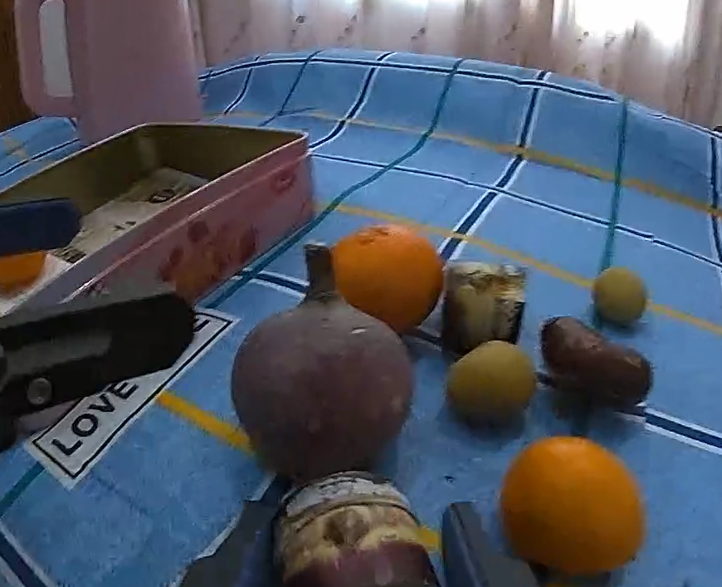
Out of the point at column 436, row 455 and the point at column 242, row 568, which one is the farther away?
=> the point at column 436, row 455
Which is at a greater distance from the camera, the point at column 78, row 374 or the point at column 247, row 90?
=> the point at column 247, row 90
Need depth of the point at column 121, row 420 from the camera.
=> 15.8 cm
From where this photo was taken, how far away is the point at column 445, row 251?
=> 24.8 cm
